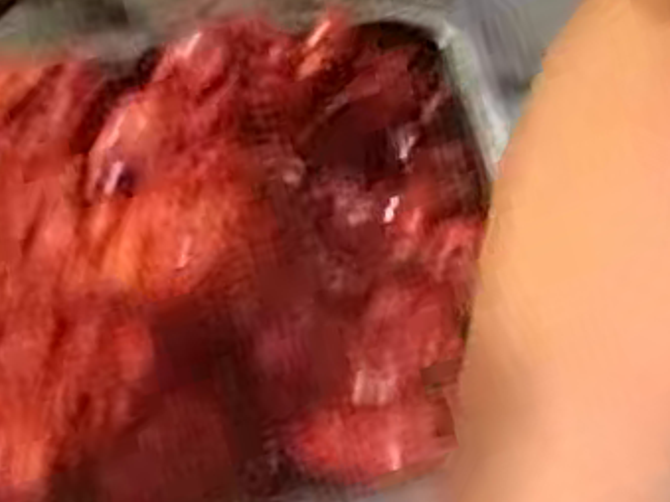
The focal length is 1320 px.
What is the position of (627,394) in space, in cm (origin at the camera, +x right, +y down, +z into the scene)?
(7.5, 3.7, 33.7)

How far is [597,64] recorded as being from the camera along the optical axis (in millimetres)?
369

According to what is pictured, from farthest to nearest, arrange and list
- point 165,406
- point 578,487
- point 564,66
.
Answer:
point 165,406
point 564,66
point 578,487

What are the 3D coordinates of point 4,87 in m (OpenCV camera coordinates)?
(-0.151, -0.075, 0.614)

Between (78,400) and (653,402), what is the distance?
23.8cm

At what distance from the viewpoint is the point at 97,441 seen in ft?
1.622

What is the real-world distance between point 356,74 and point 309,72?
24 millimetres

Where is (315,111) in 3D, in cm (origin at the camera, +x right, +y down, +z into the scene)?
(-0.9, -6.4, 60.7)

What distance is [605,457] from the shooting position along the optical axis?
1.075 feet

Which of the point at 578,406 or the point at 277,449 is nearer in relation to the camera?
the point at 578,406

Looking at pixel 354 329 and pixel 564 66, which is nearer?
pixel 564 66

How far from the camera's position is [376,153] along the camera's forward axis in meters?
0.609

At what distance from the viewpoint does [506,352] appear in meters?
0.335

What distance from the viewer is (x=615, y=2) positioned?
14.68 inches

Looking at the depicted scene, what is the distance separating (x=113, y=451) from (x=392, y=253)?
0.507 feet

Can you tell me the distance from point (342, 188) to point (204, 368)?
11.9cm

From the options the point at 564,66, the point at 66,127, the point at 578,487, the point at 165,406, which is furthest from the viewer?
the point at 66,127

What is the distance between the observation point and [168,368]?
509 mm

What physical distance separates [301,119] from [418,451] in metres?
0.164

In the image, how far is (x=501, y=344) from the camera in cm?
33.6

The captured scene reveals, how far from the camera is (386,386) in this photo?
21.28 inches

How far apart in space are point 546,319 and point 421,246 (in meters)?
0.252

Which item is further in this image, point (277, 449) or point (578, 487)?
point (277, 449)
